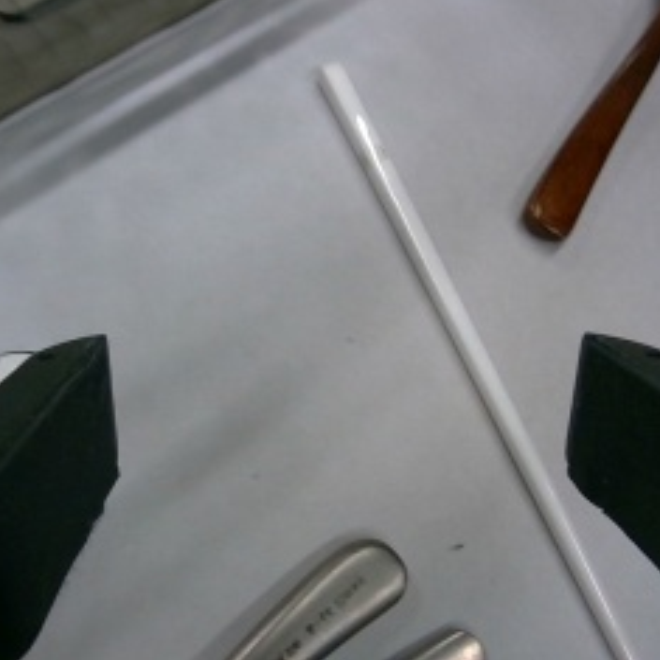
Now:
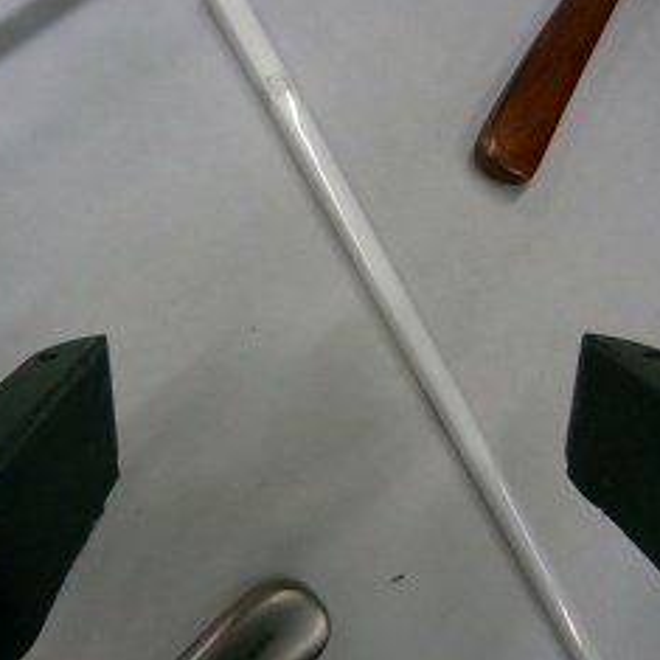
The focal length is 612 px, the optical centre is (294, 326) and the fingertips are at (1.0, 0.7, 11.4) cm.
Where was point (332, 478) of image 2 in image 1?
[409, 462]
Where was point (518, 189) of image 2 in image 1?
[556, 246]
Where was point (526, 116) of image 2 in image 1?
[564, 190]
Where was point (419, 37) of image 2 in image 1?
[481, 124]
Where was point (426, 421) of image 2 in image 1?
[483, 422]
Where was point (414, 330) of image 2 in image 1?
[476, 349]
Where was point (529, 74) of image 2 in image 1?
[566, 158]
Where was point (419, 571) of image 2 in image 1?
[475, 542]
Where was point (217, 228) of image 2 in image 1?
[324, 260]
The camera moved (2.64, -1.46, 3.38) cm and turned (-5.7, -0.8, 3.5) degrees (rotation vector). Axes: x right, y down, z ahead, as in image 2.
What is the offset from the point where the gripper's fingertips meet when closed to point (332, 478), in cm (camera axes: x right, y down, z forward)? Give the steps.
Same point in image 1: (409, 462)
Lens distortion: small
With the camera's turn undone = (409, 462) rotated by (5.7, 0.8, -3.5) degrees = (422, 392)
Shift in x = 422 − 332 = 90 px
Pixels from centre = 422 − 294 = 128 px
Depth = (focal length × move right − pixels from centre × move ahead) / shift = (612 × 2.64 − 128 × 3.38) / 90 = (1615.68 − 432.64) / 90 = 1183.04 / 90 = 13.1 cm
Right of the camera = (x − centre x) × depth / focal length = (332 − 294) × 13.1 / 612 = 0.8 cm
Down from the camera = (y − centre y) × depth / focal length = (478 − 326) × 13.1 / 612 = 3.3 cm
From the fingertips = (right, down, depth) − fingertips = (0.8, 3.3, 13.1) − (1.0, 0.7, 11.4) = (-0.2, 2.6, 1.7) cm
Between the fingers? no
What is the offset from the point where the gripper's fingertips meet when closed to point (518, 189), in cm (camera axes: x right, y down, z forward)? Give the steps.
Same point in image 1: (556, 246)
Lens distortion: small
With the camera's turn undone = (556, 246) rotated by (5.7, 0.8, -3.5) degrees = (564, 166)
Shift in x = 564 − 518 = 46 px
Pixels from centre = 564 − 294 = 270 px
Depth = (focal length × move right − pixels from centre × move ahead) / shift = (612 × 2.64 − 270 × 3.38) / 46 = (1615.68 − 912.6) / 46 = 703.08 / 46 = 15.3 cm
Right of the camera = (x − centre x) × depth / focal length = (518 − 294) × 15.3 / 612 = 5.6 cm
Down from the camera = (y − centre y) × depth / focal length = (189 − 326) × 15.3 / 612 = -3.4 cm
From the fingertips = (right, down, depth) − fingertips = (5.6, -3.4, 15.3) − (1.0, 0.7, 11.4) = (4.6, -4.1, 3.9) cm
Between the fingers? no
